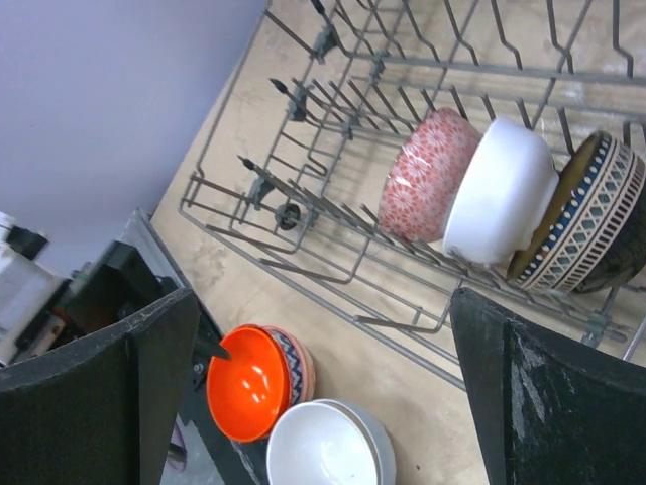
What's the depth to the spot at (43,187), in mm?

It's 721 mm away.

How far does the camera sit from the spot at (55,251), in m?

The camera is 0.79 m from the spot at (55,251).

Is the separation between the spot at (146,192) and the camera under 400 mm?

nope

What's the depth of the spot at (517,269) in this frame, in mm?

278 mm, roughly.

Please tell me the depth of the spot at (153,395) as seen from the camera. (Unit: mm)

Depth: 109 mm.

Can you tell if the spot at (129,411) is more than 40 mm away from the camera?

yep

